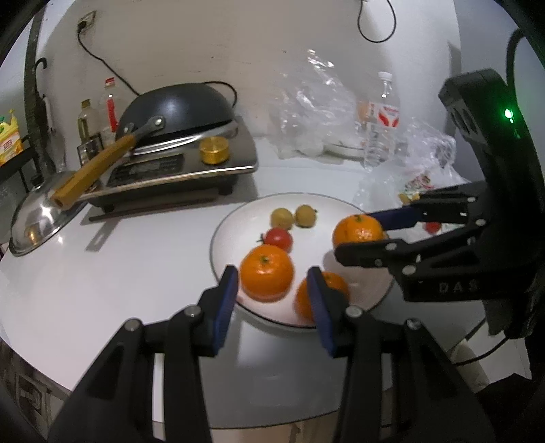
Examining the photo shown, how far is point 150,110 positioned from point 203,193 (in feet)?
0.690

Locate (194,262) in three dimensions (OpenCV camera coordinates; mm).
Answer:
(-81, 45, 212)

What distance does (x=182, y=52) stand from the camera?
0.449m

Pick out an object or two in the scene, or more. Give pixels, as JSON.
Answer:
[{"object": "steel lid", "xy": [37, 222]}]

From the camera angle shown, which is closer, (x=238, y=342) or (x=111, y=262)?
(x=238, y=342)

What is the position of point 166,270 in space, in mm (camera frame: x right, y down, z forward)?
(-111, 54, 199)

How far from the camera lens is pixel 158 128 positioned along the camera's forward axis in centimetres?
31.0

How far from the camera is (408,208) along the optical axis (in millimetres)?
145

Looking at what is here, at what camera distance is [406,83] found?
22.66 inches

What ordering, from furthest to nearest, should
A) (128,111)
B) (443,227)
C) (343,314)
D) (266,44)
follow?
(266,44) → (128,111) → (443,227) → (343,314)

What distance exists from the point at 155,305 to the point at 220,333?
12.9cm

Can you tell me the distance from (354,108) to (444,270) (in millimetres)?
394

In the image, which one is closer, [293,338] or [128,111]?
[293,338]

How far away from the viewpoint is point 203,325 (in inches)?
2.83

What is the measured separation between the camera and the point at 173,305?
16.5cm

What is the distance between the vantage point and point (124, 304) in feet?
0.519

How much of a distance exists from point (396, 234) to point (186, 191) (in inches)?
11.96

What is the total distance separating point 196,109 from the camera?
0.349m
